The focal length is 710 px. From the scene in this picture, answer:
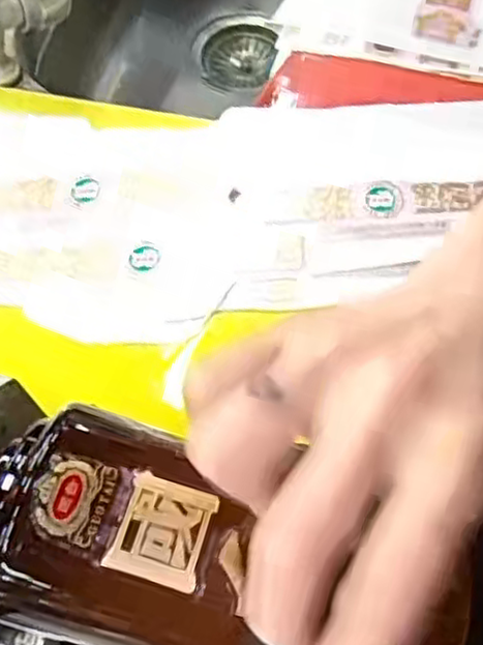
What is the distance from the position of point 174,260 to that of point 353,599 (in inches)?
11.38

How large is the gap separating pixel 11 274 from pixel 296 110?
8.48 inches

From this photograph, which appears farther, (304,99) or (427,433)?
(304,99)

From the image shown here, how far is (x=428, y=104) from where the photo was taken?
0.488 m

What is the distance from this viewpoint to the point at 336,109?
1.603 feet

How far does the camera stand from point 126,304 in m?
0.422

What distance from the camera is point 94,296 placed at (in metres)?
0.426

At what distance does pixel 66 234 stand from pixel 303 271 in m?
0.147

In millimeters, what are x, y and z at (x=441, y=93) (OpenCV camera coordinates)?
(140, -160, 492)

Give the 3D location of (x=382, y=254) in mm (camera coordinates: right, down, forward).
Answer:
(85, -41, 424)

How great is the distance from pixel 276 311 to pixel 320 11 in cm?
26.2

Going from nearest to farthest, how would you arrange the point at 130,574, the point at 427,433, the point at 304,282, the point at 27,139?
the point at 427,433 → the point at 130,574 → the point at 304,282 → the point at 27,139

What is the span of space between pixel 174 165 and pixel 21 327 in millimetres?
144

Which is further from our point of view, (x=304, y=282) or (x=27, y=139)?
(x=27, y=139)

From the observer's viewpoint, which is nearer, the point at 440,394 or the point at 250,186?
the point at 440,394

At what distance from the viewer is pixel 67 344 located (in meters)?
0.413

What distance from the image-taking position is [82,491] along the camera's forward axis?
0.768 ft

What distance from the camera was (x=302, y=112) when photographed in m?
0.489

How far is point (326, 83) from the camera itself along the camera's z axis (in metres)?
0.502

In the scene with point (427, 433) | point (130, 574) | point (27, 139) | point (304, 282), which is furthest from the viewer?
point (27, 139)

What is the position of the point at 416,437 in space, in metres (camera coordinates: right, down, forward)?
(0.045, 0.030, 0.180)

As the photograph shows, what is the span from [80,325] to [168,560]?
0.213 metres

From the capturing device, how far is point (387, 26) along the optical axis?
1.731ft
